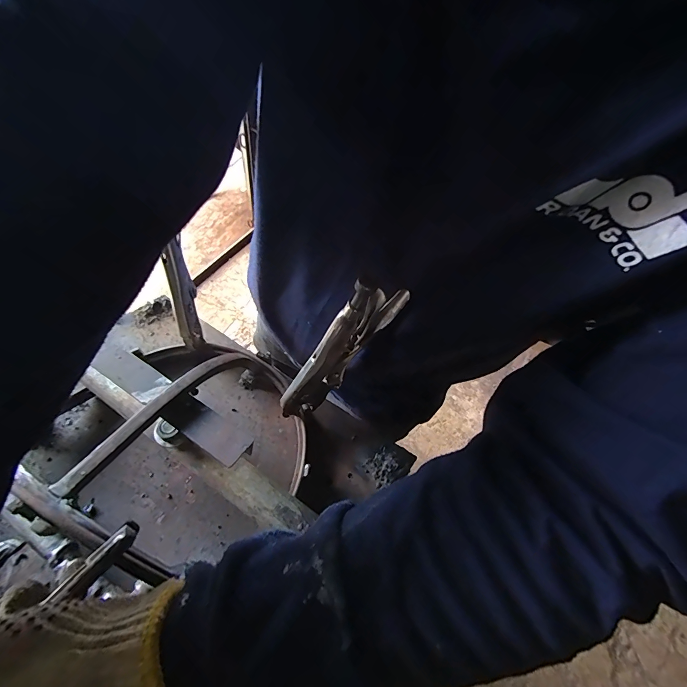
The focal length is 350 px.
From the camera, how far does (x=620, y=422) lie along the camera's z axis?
0.476 ft

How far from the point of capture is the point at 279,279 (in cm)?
28.0

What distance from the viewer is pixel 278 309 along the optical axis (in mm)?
313

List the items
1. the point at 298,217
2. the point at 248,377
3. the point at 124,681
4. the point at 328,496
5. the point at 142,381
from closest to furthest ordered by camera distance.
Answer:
the point at 124,681, the point at 298,217, the point at 142,381, the point at 328,496, the point at 248,377

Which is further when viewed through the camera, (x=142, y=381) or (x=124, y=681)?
(x=142, y=381)

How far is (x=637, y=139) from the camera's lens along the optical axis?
0.377 ft

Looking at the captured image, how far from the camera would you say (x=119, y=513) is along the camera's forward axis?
0.990ft

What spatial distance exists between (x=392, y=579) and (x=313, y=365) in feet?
0.504

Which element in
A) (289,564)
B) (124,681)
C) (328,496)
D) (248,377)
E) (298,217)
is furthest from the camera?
(248,377)

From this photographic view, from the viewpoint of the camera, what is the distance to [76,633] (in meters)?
0.139

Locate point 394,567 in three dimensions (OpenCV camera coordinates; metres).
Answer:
(0.022, 0.097, 0.152)

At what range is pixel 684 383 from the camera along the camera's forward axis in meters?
0.130

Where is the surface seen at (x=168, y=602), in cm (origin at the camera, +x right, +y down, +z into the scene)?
(-7.6, 11.2, 15.2)

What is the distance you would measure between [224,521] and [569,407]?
282mm

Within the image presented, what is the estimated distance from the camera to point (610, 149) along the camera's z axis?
4.77 inches

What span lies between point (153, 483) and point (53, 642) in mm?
190

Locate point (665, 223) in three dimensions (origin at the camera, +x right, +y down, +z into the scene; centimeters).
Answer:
(11.6, -4.3, 12.7)

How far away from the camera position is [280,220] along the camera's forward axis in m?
0.240

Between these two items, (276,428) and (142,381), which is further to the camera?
(276,428)

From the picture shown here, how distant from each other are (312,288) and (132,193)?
0.443 ft

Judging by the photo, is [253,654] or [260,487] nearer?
[253,654]

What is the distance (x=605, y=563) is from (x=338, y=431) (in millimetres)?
242
